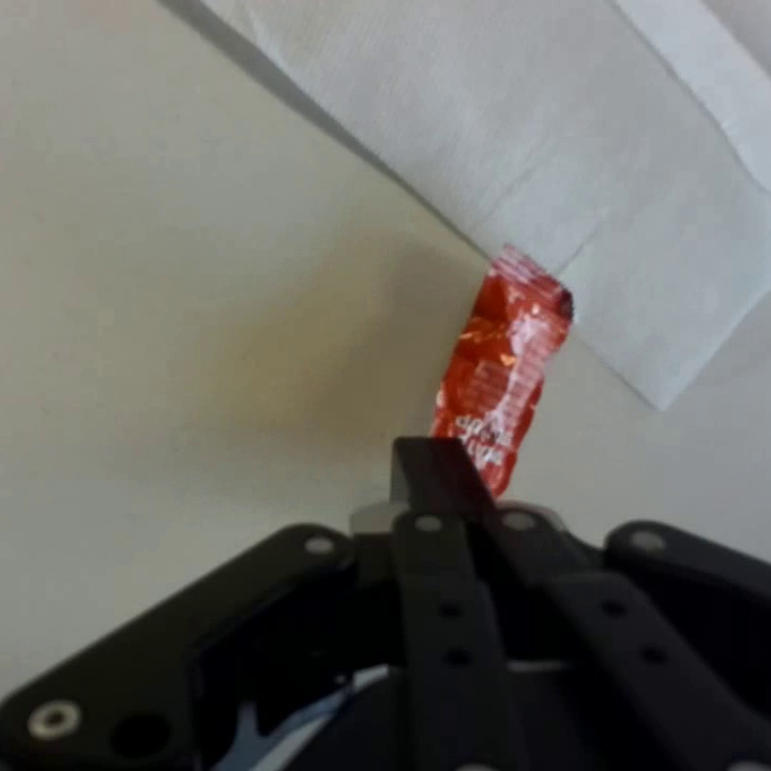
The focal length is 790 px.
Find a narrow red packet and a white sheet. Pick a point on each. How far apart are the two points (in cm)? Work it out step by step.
Narrow red packet: pixel (512, 338), depth ≈ 17.6 cm
White sheet: pixel (607, 148), depth ≈ 18.1 cm
Difference across the image ≈ 5.0 cm
Depth difference = 18.1 - 17.6 = 0.5 cm
Distance = sqrt(difference across the image^2 + depth difference^2) = sqrt(5.0^2 + 0.5^2) = 5.0 cm
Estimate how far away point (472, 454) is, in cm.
18.1
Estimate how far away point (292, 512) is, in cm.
19.8
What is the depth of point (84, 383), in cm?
18.1
